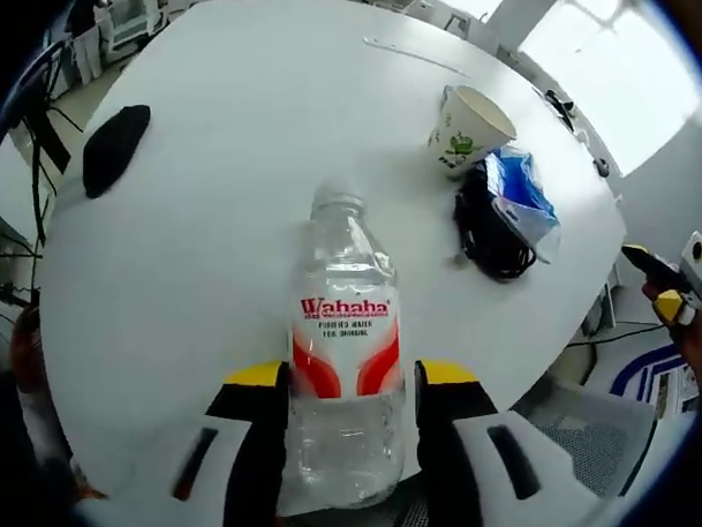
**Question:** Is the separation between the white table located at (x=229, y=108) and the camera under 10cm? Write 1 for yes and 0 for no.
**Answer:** 0

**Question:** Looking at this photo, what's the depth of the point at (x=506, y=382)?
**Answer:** approximately 16.9cm

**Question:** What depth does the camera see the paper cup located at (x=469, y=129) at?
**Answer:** approximately 16.2cm

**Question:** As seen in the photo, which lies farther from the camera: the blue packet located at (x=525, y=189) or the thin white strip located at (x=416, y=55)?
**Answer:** the thin white strip

